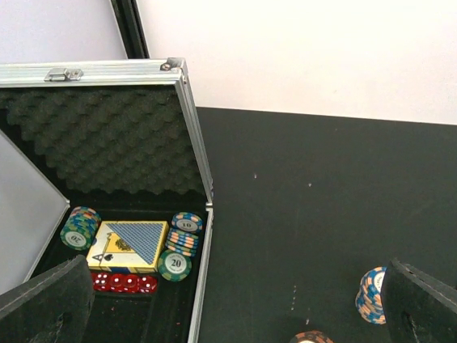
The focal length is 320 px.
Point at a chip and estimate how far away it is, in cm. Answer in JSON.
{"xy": [174, 266], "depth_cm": 37.2}
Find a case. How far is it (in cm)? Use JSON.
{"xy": [107, 130], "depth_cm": 33.0}
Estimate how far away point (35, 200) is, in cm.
38.0
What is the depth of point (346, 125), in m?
0.590
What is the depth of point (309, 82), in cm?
57.5
